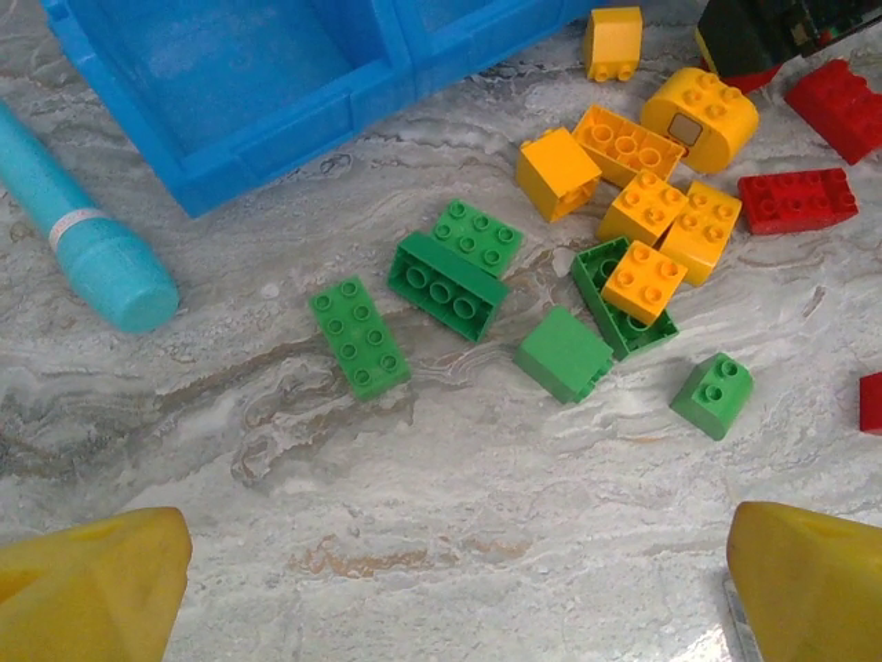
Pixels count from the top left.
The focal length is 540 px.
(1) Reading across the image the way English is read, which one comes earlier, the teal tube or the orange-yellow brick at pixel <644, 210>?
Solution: the teal tube
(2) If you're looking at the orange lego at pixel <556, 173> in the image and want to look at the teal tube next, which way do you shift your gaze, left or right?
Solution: left
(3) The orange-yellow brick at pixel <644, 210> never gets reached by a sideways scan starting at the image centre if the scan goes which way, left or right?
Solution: left
